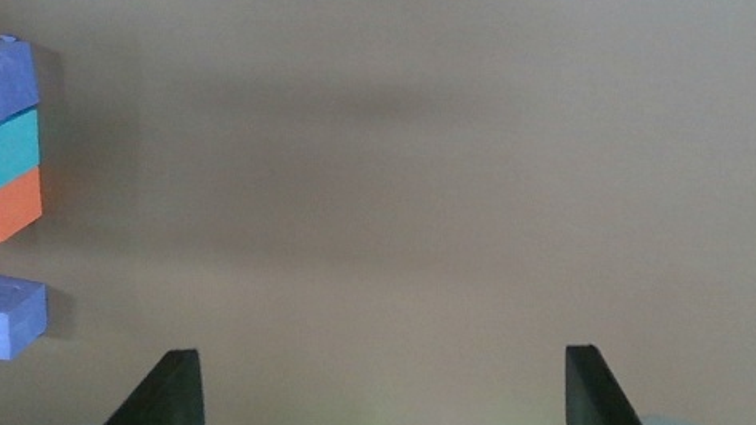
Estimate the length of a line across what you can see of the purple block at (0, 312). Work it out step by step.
Actual size ≈ 8.5 cm
Edges: (0, 277), (0, 358)
Apparent size = 358 − 277 = 81 px
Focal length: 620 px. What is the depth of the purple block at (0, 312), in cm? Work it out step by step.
Depth = focal length × actual size ÷ apparent size = 620 × 8.5 ÷ 81 = 65.1 cm
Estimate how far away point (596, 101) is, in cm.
52.8
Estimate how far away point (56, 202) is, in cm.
63.7
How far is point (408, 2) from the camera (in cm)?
51.9
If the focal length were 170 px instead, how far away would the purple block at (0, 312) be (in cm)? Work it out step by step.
Depth = focal length × actual size ÷ apparent size = 170 × 8.5 ÷ 81 = 17.8 cm
